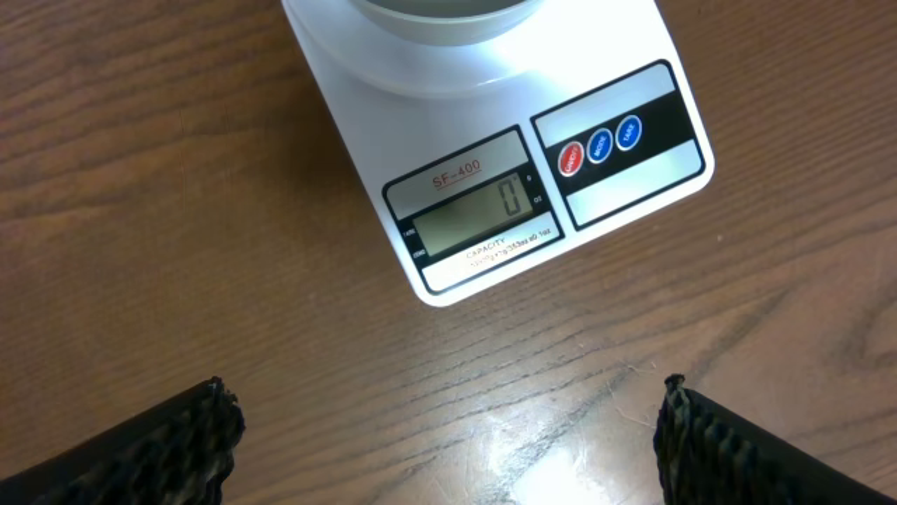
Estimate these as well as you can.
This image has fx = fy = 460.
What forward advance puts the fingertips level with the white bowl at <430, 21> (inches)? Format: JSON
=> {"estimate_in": 3.3}
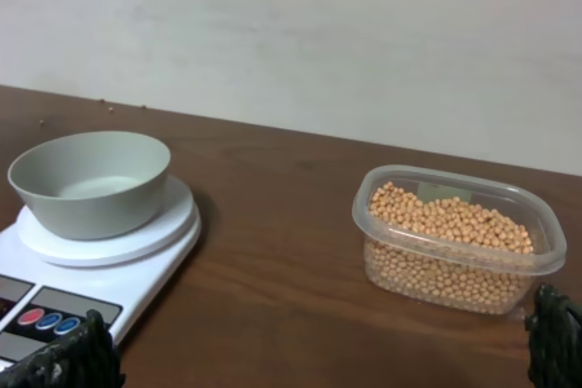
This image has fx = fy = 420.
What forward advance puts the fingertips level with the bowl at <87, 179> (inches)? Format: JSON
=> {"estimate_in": 11.1}
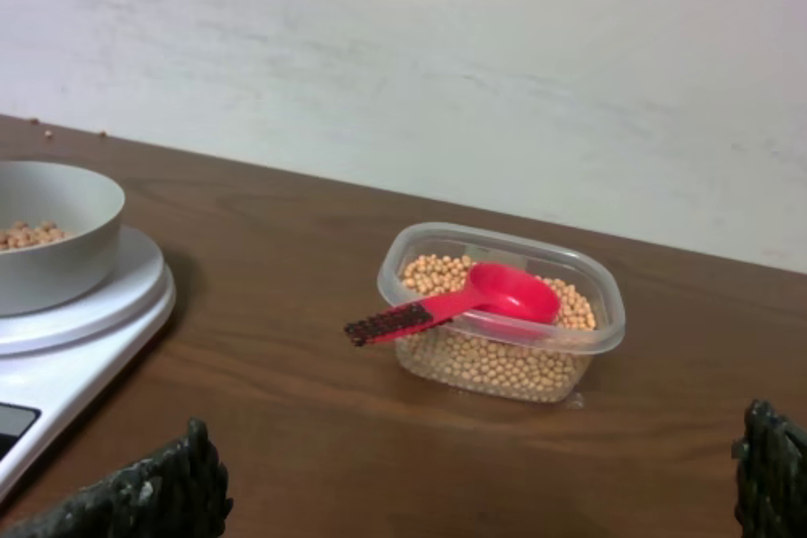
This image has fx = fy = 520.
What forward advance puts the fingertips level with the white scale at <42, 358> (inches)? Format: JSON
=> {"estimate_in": 6.3}
